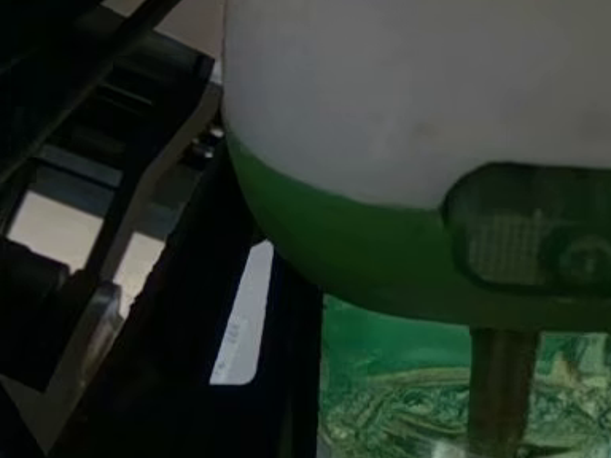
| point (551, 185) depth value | 71 mm |
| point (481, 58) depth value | 69 mm |
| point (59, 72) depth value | 153 mm |
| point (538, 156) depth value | 71 mm |
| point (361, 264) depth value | 79 mm |
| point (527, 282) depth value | 73 mm |
